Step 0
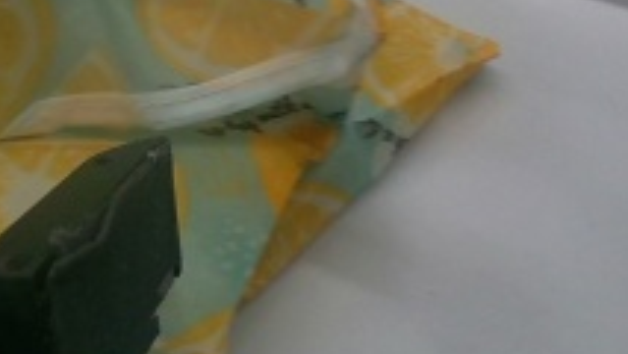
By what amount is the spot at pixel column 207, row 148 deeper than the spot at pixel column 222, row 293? Approx. 21 millimeters
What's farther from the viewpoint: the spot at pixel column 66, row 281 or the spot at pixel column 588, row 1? The spot at pixel column 588, row 1
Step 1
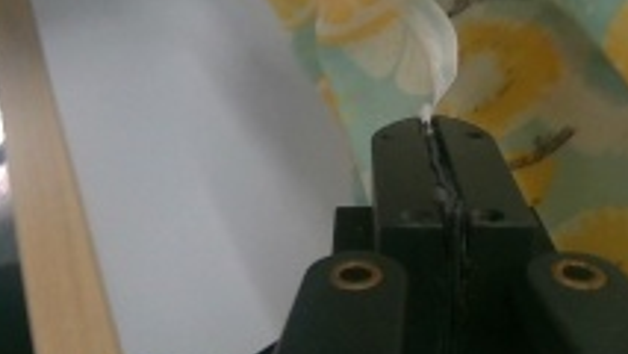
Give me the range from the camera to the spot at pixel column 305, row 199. Approx. 244 millimeters
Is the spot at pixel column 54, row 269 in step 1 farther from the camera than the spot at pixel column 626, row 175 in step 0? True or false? True
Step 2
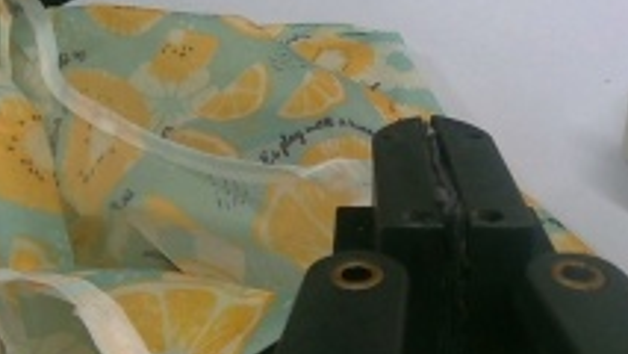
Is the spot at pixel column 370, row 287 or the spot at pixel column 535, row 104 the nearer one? The spot at pixel column 370, row 287
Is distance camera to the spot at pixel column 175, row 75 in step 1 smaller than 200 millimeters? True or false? False
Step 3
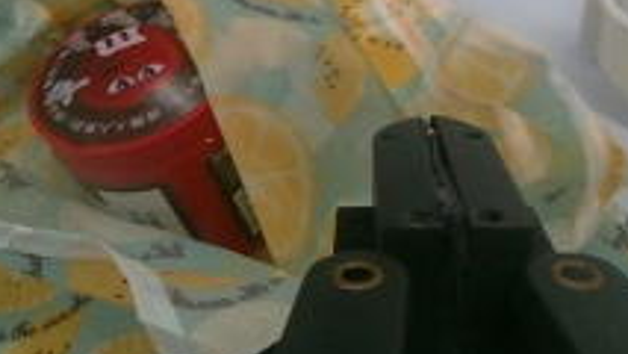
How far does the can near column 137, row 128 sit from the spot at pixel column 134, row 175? Approx. 15 millimeters
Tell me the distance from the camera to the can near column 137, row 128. Approx. 182 millimeters
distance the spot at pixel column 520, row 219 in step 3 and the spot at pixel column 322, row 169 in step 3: Approx. 120 millimeters
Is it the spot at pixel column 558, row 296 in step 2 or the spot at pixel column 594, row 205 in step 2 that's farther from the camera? The spot at pixel column 594, row 205 in step 2
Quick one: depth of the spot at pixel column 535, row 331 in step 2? Approx. 67 millimeters
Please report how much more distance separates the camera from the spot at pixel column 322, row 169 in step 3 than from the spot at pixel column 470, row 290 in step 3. Approx. 118 millimeters
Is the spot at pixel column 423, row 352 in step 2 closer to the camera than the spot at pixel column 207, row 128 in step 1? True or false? True
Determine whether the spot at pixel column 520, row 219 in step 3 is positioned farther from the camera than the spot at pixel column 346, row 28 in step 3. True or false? False
